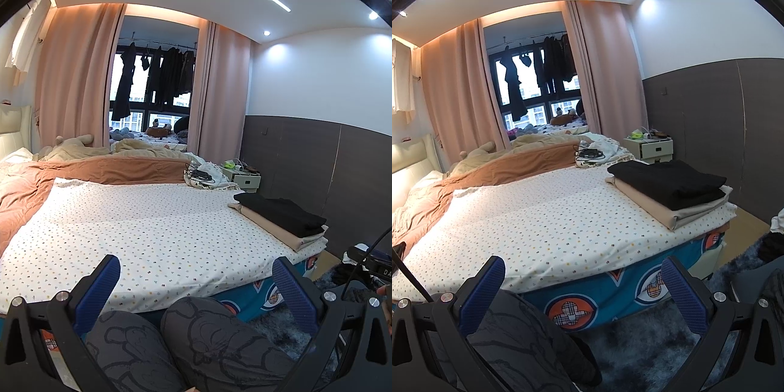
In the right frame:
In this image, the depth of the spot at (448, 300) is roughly 6.6 cm.
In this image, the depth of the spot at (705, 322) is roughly 6.0 cm.
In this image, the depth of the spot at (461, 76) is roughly 145.9 cm.
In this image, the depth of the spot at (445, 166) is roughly 174.0 cm.
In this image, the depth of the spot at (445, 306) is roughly 6.2 cm.
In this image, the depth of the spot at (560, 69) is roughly 214.7 cm.
